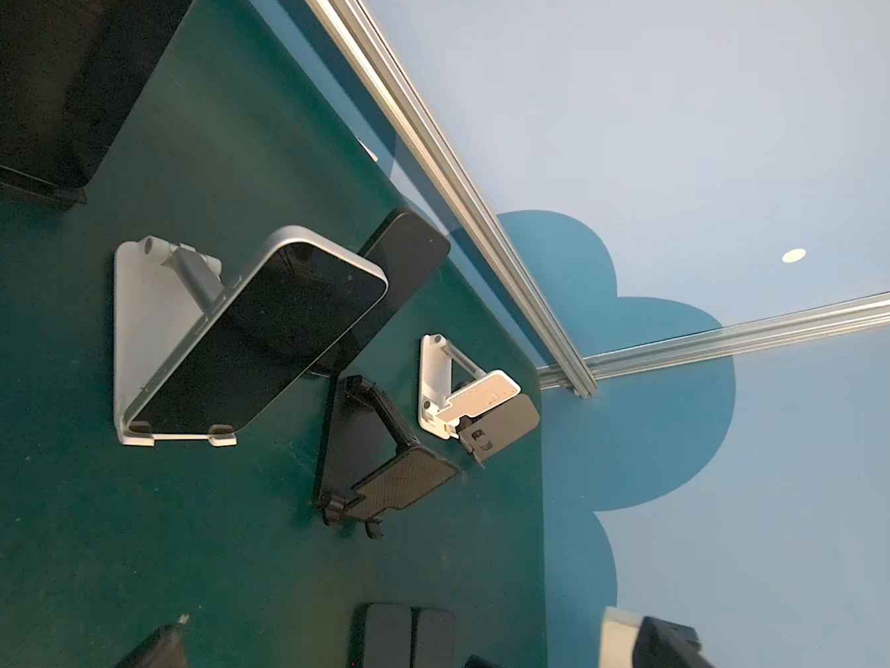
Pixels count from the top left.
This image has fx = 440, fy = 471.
With respect to the silver-edged phone at (264, 337), does a rightward slide of the gripper in the camera image move it away from it or toward it?

away from it

If the camera were rotated 180 degrees about its viewing axis, would the silver-edged phone at (264, 337) appear to the right of the gripper?

yes

